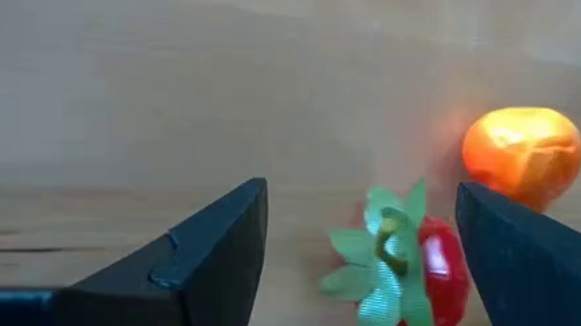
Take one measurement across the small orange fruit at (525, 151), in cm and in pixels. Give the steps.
True span ≈ 3.2 cm
Endpoints: (471, 126), (577, 175)
Span in the image = √((577 - 471)² + (175 - 126)²) = 117 px
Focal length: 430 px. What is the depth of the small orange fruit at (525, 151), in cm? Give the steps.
Depth = focal length · true span / span in the image = 430 · 3.2 / 117 = 11.8 cm
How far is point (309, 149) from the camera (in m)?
0.121
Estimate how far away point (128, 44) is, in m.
0.102
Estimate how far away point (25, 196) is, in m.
0.095
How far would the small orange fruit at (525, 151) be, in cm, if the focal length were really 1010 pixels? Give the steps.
Depth = focal length · true span / span in the image = 1010 · 3.2 / 117 = 27.6 cm
